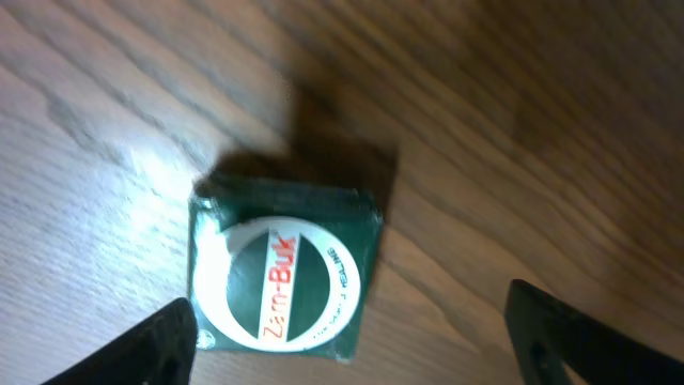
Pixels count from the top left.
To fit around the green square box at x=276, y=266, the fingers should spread 5.8cm.
